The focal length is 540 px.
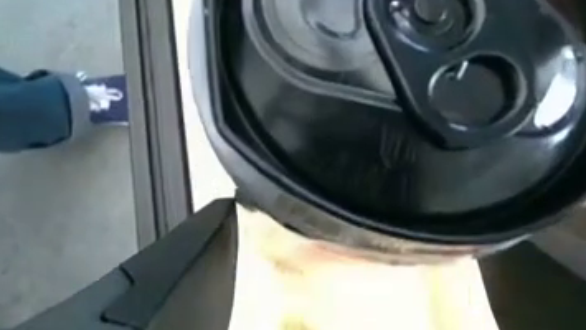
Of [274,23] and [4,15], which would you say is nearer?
[274,23]

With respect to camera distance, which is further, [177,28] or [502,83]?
[177,28]

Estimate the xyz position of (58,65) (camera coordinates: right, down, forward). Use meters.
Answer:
(-0.481, -0.207, 1.111)

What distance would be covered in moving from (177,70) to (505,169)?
17.2 centimetres

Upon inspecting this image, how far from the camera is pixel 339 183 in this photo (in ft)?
0.25

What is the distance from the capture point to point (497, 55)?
75 mm

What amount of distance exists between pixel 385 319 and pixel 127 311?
0.515 feet

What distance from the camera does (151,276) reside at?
0.07 meters

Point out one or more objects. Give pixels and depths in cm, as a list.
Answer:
- dark-topped can [426, 30]: 7.5 cm

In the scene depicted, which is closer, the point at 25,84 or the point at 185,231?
the point at 185,231

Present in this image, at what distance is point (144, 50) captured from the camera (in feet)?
0.74

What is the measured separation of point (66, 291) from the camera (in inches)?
39.17

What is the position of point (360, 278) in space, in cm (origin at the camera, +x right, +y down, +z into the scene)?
(2.6, 4.3, 20.8)

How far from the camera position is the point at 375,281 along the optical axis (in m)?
0.21

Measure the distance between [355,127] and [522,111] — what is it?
24 millimetres

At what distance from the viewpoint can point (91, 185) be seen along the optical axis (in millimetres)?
1035

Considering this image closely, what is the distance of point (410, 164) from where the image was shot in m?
0.07

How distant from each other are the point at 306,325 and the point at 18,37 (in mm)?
1130
